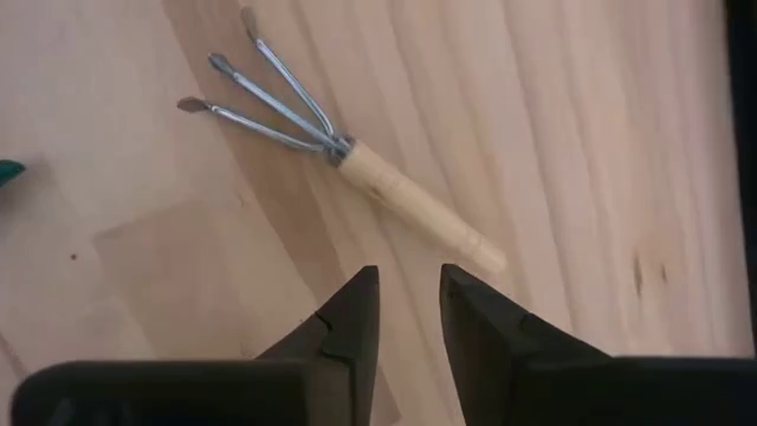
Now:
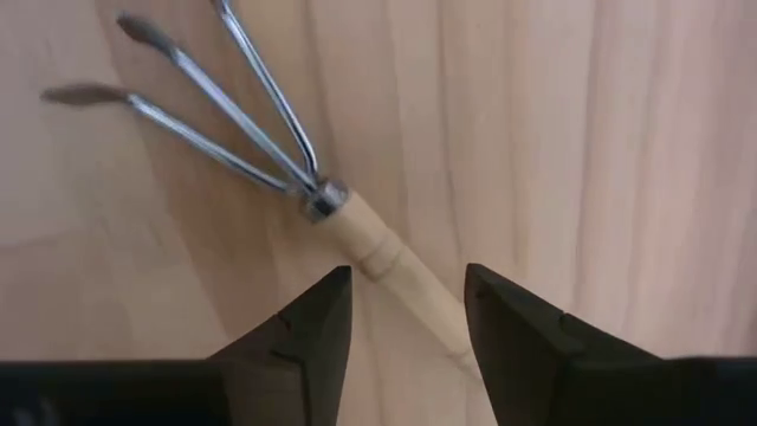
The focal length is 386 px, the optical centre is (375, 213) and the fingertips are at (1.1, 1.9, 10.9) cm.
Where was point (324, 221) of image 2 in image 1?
[342, 163]
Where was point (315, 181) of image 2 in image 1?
[332, 139]
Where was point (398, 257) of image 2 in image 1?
[397, 181]
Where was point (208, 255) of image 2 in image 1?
[273, 203]
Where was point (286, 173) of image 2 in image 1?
[314, 137]
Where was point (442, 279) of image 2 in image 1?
[436, 196]
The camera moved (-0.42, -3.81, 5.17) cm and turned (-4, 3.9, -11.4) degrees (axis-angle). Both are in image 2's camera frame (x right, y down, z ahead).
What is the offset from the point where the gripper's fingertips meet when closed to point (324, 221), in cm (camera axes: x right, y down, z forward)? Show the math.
In image 1: (342, 163)
Lens distortion: small
Corrected for the turn = (342, 163) rotated by (4, -3.9, 11.4) degrees = (328, 127)
Parallax in y = 127 - 221 = -94 px
Pixels from centre = 127 - 213 = -86 px
Depth = (focal length * move down - pixels from centre * move ahead) / parallax = (386 * (-3.81) - (-86) * 5.17) / (-94) = (-1470.66 - (-444.62)) / (-94) = -1026.04 / (-94) = 10.9 cm
Right of the camera = (x - centre x) * depth / focal length = (324 - 375) * 10.9 / 386 = -1.4 cm
Down from the camera = (y - centre y) * depth / focal length = (221 - 213) * 10.9 / 386 = 0.2 cm
From the fingertips = (right, down, depth) - fingertips = (-1.4, 0.2, 10.9) - (1.1, 1.9, 10.9) = (-2.5, -1.7, 0.0) cm
Would closing now pinch that exact spot? maybe
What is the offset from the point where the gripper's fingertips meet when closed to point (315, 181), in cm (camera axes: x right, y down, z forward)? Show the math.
In image 1: (332, 139)
Lens distortion: small
Corrected for the turn = (332, 139) rotated by (4, -3.9, 11.4) degrees = (323, 100)
Parallax in y = 100 - 181 = -81 px
Pixels from centre = 100 - 213 = -113 px
Depth = (focal length * move down - pixels from centre * move ahead) / parallax = (386 * (-3.81) - (-113) * 5.17) / (-81) = (-1470.66 - (-584.21)) / (-81) = -886.45 / (-81) = 10.9 cm
Right of the camera = (x - centre x) * depth / focal length = (315 - 375) * 10.9 / 386 = -1.7 cm
Down from the camera = (y - centre y) * depth / focal length = (181 - 213) * 10.9 / 386 = -0.9 cm
From the fingertips = (right, down, depth) - fingertips = (-1.7, -0.9, 10.9) - (1.1, 1.9, 10.9) = (-2.8, -2.8, 0.0) cm
Would closing now pinch that exact spot? no
